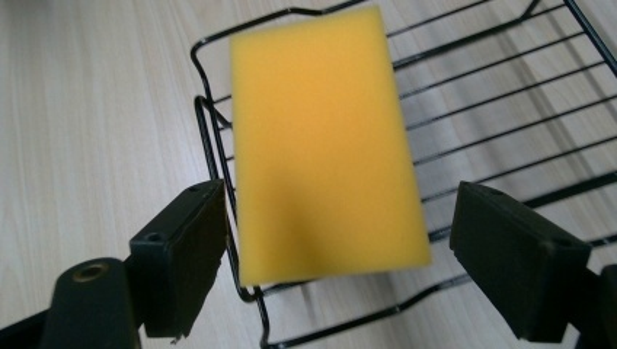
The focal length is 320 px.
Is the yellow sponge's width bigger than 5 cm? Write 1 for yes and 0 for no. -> 1
